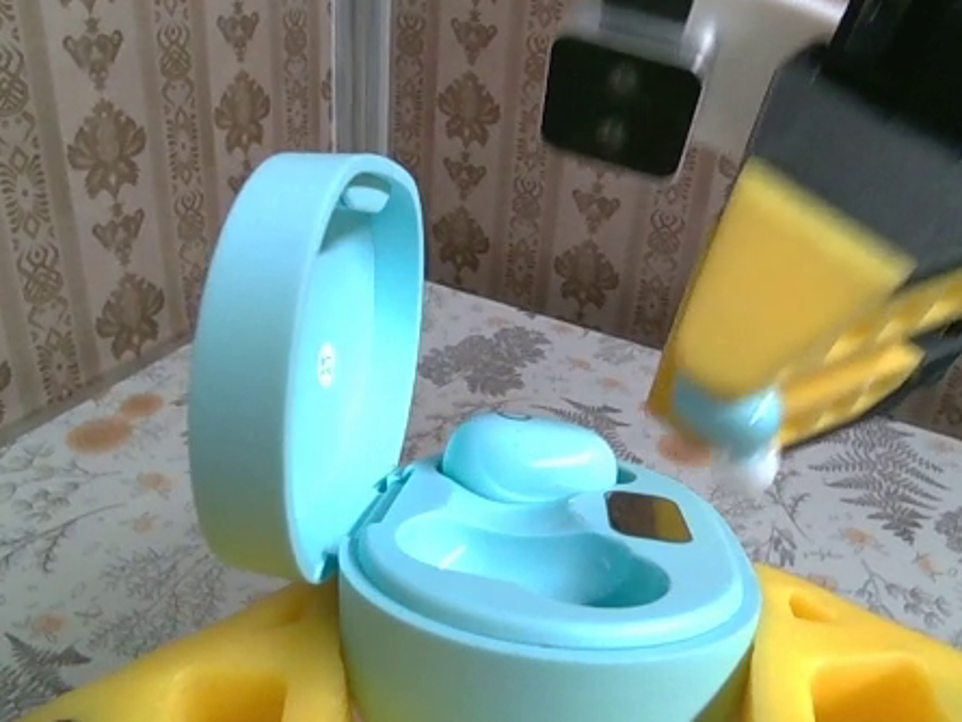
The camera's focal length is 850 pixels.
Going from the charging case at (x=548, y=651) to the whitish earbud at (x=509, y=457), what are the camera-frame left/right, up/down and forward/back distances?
Left by 4 mm, up by 9 mm and forward by 31 mm
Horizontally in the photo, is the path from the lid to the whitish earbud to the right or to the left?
Right
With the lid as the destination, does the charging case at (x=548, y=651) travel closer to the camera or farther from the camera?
Farther
